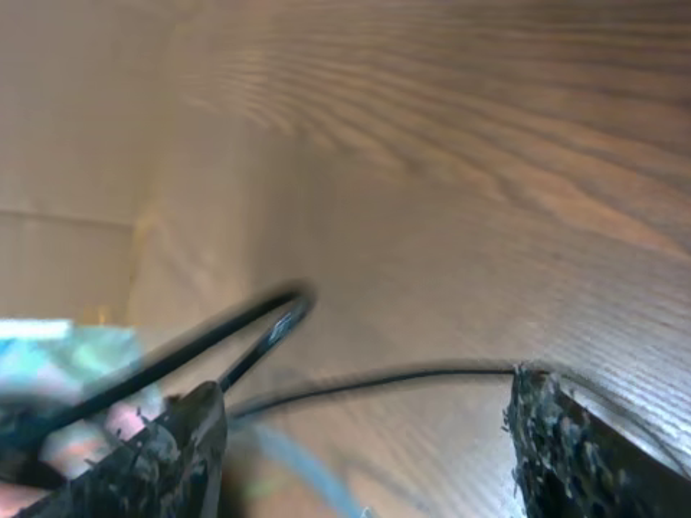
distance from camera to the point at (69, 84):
75.5 centimeters
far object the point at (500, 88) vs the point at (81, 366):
the point at (81, 366)
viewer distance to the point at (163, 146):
83.7 centimeters
